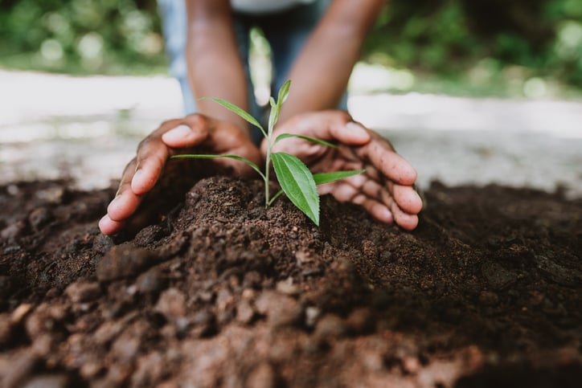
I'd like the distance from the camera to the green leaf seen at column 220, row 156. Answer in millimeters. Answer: 390
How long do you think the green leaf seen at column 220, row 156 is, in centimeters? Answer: 5.8
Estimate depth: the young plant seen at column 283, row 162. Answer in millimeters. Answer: 399
